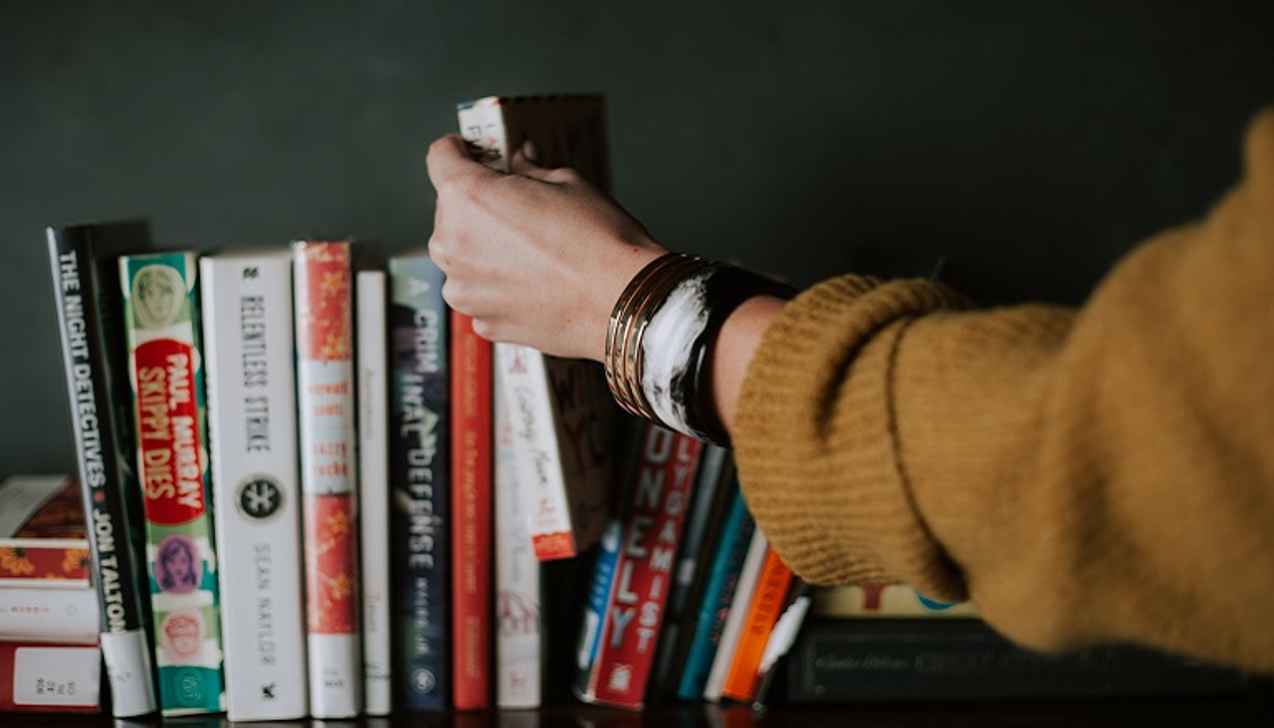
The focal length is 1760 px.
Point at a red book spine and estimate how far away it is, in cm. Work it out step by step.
Position in the image: (330, 474)
Edges: (323, 242), (336, 715)
Size in pixels = √((336 - 323)² + (715 - 242)²) = 473 px
Actual size ≈ 22.2 cm
Distance from the camera = focal length · actual size / size in pixels = 1760 · 22.2 / 473 = 82.6 cm
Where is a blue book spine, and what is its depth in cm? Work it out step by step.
Position in the image: (419, 482)
Edges: (416, 253), (422, 707)
Size in pixels = √((422 - 416)² + (707 - 253)²) = 454 px
Actual size ≈ 21.7 cm
Distance from the camera = focal length · actual size / size in pixels = 1760 · 21.7 / 454 = 84.1 cm
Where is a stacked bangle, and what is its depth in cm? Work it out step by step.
Position in the image: (675, 340)
Edges: (647, 419), (704, 258)
Size in pixels = √((704 - 647)² + (419 - 258)²) = 171 px
Actual size ≈ 6.2 cm
Distance from the camera = focal length · actual size / size in pixels = 1760 · 6.2 / 171 = 63.8 cm
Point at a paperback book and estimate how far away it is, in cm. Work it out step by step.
Position in the image: (106, 444)
Edges: (86, 225), (131, 717)
Size in pixels = √((131 - 86)² + (717 - 225)²) = 494 px
Actual size ≈ 23.1 cm
Distance from the camera = focal length · actual size / size in pixels = 1760 · 23.1 / 494 = 82.3 cm
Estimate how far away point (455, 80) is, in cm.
96.6
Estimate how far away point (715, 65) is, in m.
0.978
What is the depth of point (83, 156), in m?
0.958
